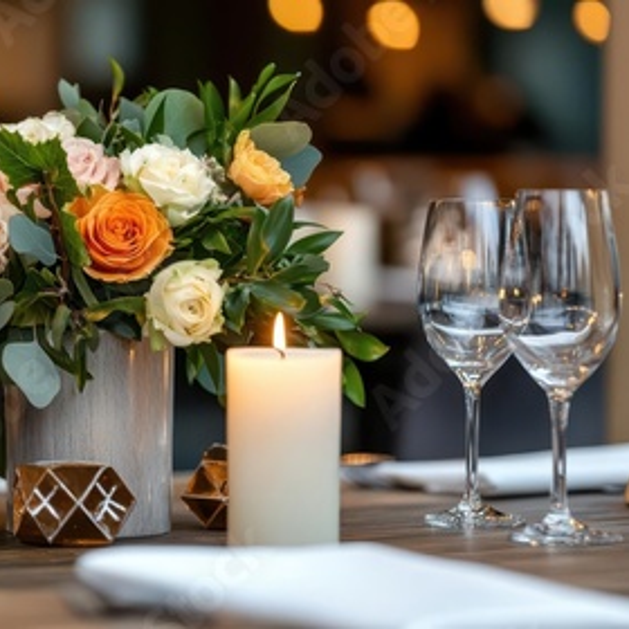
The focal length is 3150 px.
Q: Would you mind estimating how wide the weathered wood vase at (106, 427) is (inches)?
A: About 4.8 inches across.
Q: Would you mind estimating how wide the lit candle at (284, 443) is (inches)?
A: About 2.8 inches across.
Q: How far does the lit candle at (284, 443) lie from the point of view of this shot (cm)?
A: 201.0 centimetres, roughly.
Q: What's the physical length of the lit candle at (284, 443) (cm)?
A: I make the lit candle at (284, 443) about 14.6 centimetres.
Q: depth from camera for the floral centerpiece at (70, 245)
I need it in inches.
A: It's 81.2 inches away.
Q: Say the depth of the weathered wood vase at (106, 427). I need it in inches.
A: Its depth is about 83.9 inches.
